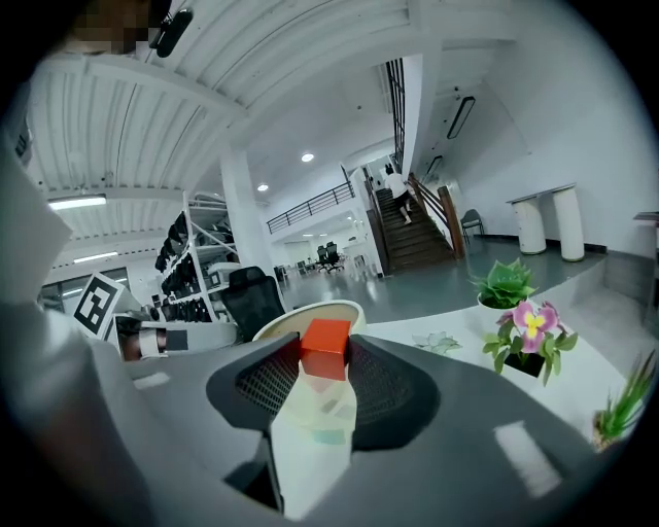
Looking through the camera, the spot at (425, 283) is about 1.902 meters away.
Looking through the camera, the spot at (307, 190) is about 5.984 meters away.
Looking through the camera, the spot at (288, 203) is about 6.257 meters away.
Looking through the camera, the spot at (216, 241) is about 1.337 meters away.
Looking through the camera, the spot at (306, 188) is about 5.988 meters away.
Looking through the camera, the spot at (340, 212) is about 5.425 meters away.
